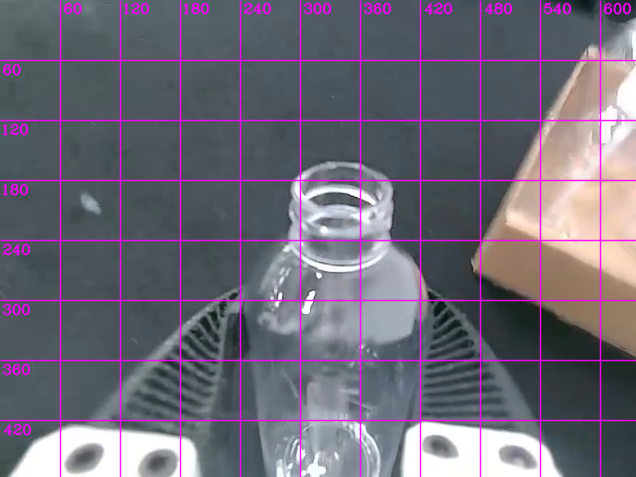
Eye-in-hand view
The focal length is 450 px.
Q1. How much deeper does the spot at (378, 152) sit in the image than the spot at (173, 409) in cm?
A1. 22.1cm

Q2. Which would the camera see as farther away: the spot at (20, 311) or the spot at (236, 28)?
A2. the spot at (236, 28)

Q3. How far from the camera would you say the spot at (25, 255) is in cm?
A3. 27.3cm

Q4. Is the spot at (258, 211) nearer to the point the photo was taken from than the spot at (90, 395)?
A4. no

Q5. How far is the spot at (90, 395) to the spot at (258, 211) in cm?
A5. 13.5cm

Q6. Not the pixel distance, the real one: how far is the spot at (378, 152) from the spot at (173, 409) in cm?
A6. 24.9cm

